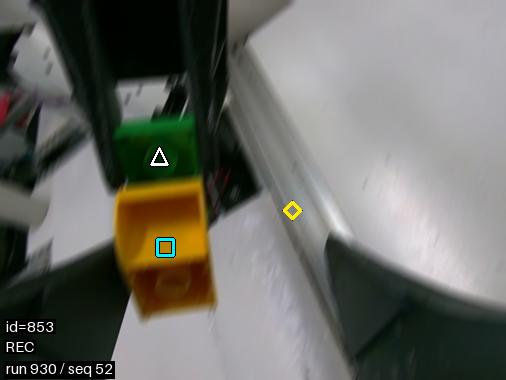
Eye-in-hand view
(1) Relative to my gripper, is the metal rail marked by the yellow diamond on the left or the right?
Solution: right
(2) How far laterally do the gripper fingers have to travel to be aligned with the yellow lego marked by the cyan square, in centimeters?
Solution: 2.2 cm to the left
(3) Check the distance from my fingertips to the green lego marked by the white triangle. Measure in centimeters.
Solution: 4.9 cm
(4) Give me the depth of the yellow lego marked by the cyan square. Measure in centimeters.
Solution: 11.8 cm
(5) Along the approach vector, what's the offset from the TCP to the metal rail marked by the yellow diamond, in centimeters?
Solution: 20.3 cm
